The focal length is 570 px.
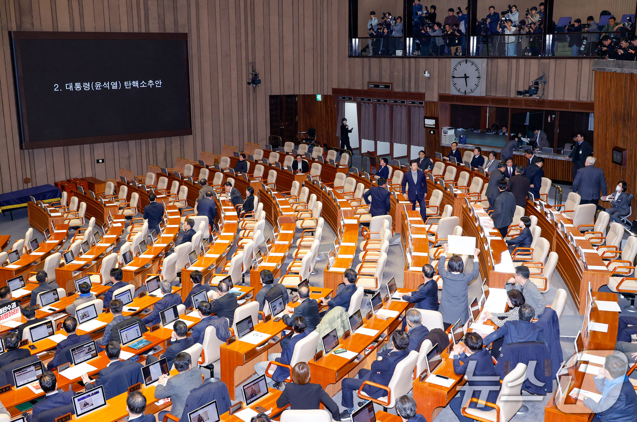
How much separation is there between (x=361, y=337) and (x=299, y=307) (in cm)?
95

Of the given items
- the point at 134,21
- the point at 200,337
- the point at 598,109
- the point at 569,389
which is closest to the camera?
the point at 569,389

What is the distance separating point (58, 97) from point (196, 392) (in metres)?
14.8

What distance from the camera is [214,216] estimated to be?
1312 cm

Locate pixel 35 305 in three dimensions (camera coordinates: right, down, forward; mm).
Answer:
(-4541, 1517, 9133)

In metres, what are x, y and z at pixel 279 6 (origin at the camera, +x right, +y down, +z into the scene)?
(-1.49, -7.82, 21.77)

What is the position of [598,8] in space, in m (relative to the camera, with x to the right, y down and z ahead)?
(8.60, -6.22, 17.50)

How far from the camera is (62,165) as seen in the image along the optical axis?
18.5 metres

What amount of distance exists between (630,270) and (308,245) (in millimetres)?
5540

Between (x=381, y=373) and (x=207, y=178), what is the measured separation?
1268 cm

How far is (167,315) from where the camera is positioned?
7.77 m

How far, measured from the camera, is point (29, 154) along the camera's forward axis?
17.8 metres

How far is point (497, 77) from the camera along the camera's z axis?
1730cm

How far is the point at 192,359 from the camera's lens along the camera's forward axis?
20.6ft

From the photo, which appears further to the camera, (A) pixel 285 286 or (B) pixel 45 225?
(B) pixel 45 225

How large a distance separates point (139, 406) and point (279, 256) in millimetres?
5217

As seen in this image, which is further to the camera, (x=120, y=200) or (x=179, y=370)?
(x=120, y=200)

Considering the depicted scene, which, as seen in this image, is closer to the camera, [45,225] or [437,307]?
[437,307]

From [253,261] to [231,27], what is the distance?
13027 mm

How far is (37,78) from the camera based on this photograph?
671 inches

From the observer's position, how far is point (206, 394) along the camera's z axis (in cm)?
539

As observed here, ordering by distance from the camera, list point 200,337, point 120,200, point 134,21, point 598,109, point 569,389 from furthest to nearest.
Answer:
1. point 134,21
2. point 120,200
3. point 598,109
4. point 200,337
5. point 569,389

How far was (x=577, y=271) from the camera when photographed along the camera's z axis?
8305 mm
